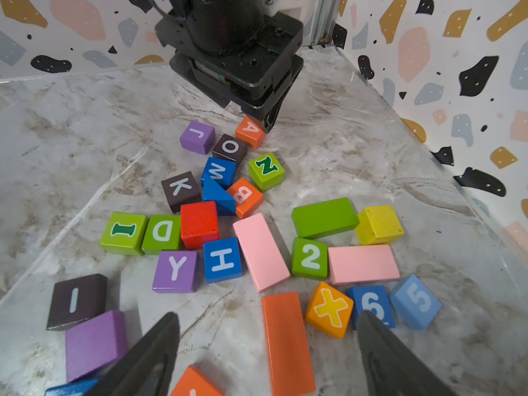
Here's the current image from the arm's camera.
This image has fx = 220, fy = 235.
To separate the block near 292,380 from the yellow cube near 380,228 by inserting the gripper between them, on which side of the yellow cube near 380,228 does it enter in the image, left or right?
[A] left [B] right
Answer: A
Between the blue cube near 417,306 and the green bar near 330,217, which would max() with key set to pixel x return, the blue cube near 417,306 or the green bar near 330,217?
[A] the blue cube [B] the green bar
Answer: A
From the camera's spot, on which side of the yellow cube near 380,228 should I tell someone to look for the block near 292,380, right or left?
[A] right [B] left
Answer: B
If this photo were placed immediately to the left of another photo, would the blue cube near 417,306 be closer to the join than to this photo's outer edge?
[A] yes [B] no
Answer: A
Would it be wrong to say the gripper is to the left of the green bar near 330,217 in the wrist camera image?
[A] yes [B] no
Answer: B
